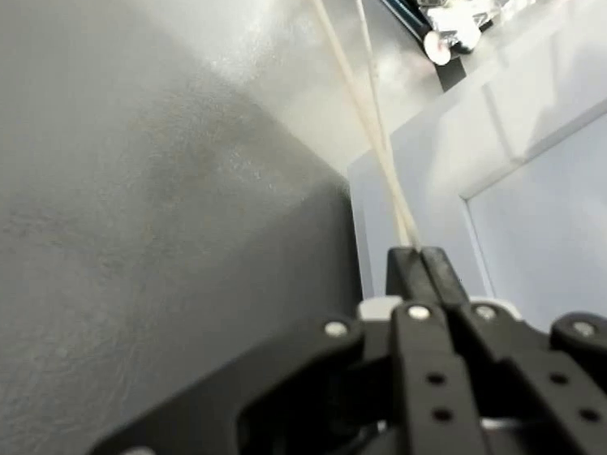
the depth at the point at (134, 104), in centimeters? about 28.2 cm
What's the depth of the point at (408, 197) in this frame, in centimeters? about 31.2 cm
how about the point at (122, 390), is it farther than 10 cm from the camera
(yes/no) yes
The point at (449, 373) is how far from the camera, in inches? about 3.9 in
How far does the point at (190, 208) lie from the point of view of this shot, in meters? about 0.275 m
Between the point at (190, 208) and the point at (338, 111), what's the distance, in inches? about 9.1 in
